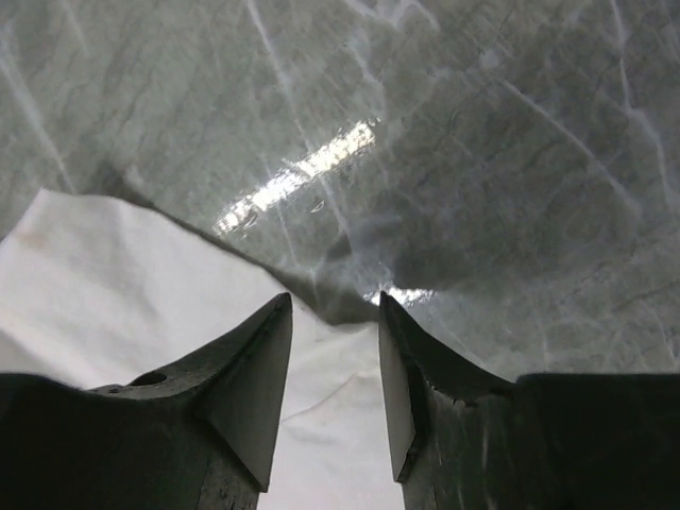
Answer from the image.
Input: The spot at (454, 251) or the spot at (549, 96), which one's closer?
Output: The spot at (549, 96).
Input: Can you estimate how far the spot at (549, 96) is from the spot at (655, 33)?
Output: 0.027 m.
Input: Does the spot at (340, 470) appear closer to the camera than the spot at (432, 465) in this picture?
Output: No.
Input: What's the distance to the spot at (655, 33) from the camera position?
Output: 0.106 m.
